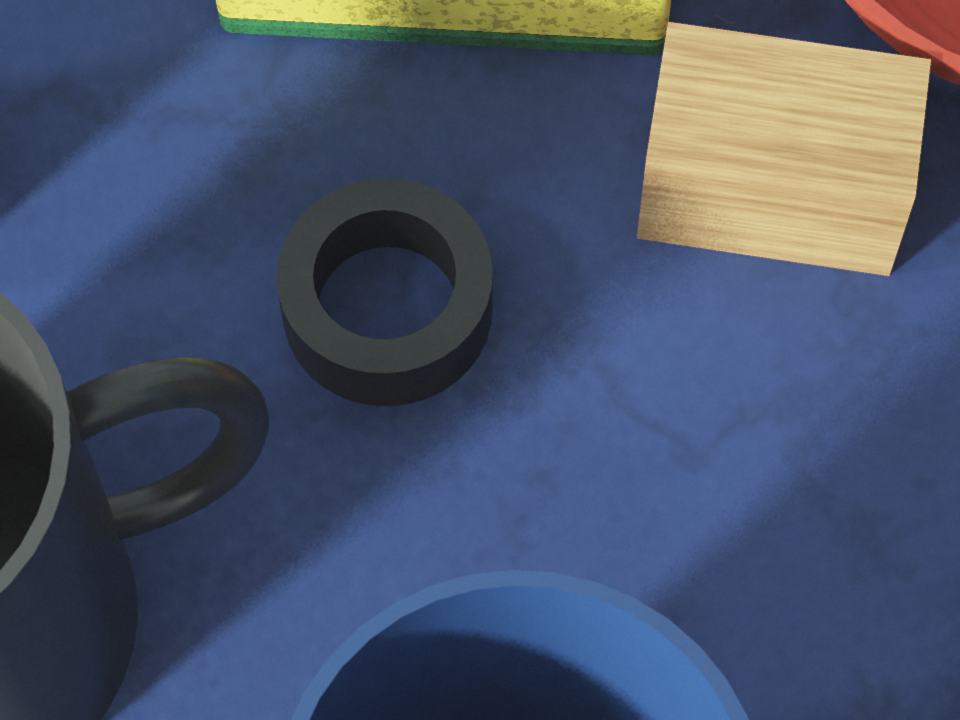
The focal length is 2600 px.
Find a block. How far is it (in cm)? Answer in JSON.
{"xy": [783, 148], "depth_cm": 57.1}
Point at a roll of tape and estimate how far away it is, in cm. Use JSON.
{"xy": [379, 226], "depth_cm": 59.6}
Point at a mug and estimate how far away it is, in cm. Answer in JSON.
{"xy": [83, 528], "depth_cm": 49.6}
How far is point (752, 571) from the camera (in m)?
0.574
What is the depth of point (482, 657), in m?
0.495
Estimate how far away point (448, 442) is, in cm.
58.6
